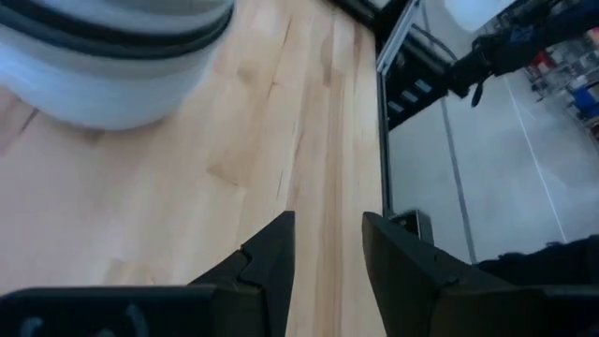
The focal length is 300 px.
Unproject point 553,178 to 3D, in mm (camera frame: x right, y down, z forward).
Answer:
(2815, 75, 3354)

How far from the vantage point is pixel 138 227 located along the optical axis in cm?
23.4

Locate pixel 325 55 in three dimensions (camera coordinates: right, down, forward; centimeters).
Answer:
(3.6, -18.1, 47.3)

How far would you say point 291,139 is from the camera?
36.2 centimetres

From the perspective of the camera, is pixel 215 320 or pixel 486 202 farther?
pixel 486 202

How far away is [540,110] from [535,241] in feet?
8.44

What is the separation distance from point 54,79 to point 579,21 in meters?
0.72

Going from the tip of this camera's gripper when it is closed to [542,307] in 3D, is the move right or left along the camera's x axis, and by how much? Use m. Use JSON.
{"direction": "right", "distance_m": 0.019}

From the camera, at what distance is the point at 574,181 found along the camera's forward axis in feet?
12.19

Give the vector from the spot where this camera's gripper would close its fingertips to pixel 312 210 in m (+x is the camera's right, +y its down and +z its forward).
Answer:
(0.001, 0.024, 0.226)

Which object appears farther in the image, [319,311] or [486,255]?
[486,255]

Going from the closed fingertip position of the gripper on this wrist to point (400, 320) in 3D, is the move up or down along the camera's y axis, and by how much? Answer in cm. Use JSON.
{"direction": "down", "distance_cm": 1.8}

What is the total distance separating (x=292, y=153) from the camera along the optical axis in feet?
1.16

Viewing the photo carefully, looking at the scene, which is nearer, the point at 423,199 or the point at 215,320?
the point at 215,320

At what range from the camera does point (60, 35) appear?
13.6 centimetres

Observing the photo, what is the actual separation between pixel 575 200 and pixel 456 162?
2245 millimetres

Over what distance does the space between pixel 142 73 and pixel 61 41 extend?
41mm

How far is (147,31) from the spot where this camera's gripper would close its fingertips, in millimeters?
137

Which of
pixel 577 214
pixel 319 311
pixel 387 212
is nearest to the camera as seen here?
pixel 319 311

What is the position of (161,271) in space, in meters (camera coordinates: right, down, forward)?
(-0.108, 0.076, 0.230)

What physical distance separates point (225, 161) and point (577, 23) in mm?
631

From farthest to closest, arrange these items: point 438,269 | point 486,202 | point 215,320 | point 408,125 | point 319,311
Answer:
1. point 486,202
2. point 408,125
3. point 319,311
4. point 438,269
5. point 215,320

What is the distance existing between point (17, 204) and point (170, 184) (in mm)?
98

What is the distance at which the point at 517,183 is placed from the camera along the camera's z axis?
2790mm

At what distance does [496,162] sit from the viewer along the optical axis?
8.955ft

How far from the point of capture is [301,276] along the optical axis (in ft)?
0.97

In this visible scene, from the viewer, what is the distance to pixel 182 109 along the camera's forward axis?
0.971 ft
